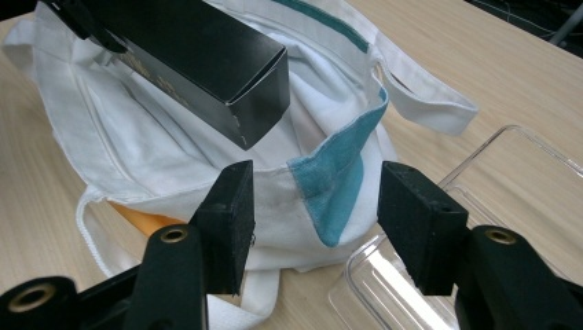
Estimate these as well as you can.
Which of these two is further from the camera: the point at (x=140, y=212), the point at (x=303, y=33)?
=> point at (x=303, y=33)
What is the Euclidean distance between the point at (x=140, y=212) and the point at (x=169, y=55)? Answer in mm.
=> 96
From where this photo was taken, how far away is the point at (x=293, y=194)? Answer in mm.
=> 143
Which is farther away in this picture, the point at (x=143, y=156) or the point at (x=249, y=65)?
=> point at (x=143, y=156)
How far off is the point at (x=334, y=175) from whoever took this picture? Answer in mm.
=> 152
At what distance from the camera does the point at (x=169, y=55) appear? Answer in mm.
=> 169
